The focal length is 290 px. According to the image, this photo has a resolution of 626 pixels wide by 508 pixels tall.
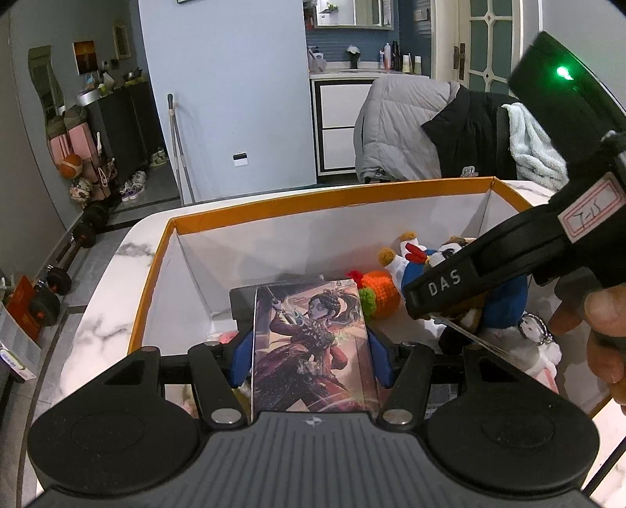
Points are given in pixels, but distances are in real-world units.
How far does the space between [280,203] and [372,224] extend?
0.081 m

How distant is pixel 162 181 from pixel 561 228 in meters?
2.854

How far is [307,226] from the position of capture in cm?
23.1

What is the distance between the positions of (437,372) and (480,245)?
2.05 inches

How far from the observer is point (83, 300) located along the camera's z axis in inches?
51.34

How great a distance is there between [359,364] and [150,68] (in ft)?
5.982

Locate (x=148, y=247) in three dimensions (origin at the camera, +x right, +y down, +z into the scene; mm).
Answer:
(-239, -20, 376)

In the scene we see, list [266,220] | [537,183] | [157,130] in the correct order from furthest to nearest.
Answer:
1. [157,130]
2. [537,183]
3. [266,220]

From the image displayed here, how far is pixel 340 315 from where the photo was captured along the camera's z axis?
0.142 metres

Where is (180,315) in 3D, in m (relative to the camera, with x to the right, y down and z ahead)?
(-0.095, 0.039, 0.191)

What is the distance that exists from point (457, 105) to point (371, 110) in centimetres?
25.9

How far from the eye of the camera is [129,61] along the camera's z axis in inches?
95.51

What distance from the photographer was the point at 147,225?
425 millimetres

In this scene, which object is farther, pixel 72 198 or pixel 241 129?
pixel 72 198

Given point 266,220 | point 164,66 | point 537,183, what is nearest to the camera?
point 266,220

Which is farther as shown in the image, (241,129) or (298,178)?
(298,178)

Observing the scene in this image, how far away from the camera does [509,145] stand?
0.525m

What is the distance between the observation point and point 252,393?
0.111 meters

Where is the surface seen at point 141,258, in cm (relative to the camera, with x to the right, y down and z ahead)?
(-24.3, -0.5, 36.0)

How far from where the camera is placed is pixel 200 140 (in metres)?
1.541

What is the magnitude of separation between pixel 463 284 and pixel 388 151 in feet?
2.531

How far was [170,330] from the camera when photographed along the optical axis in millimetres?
167

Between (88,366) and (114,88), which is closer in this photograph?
(88,366)
